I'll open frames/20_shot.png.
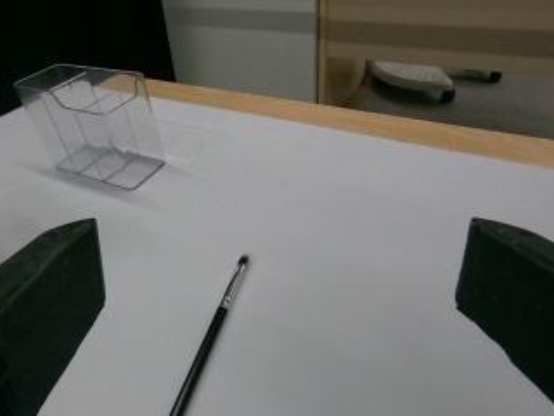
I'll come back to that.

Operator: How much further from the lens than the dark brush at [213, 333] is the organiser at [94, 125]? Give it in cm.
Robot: Roughly 8.7 centimeters
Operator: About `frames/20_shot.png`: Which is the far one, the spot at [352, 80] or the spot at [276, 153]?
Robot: The spot at [352, 80]
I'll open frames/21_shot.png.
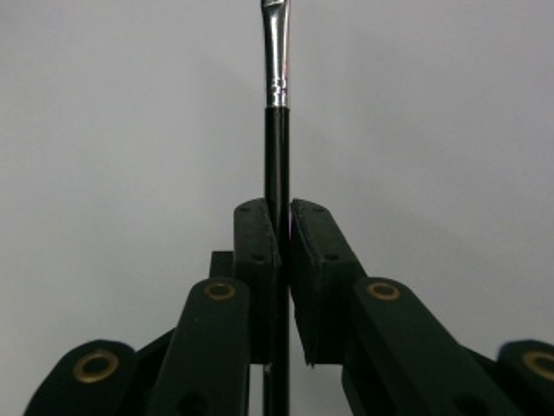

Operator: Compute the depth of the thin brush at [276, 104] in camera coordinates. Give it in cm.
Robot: Roughly 9.1 centimeters
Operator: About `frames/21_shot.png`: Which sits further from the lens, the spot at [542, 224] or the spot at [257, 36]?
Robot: The spot at [257, 36]
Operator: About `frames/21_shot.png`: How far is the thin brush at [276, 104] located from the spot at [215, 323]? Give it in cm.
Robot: Roughly 5.4 centimeters
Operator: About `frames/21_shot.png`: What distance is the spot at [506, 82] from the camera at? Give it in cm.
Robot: Roughly 17.4 centimeters
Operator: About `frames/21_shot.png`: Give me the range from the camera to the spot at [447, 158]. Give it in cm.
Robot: Roughly 16.3 centimeters
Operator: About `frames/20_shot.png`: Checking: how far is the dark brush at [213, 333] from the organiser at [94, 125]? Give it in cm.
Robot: Roughly 21.9 centimeters
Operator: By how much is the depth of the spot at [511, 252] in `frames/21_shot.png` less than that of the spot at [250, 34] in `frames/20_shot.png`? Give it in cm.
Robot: 137.0 centimeters
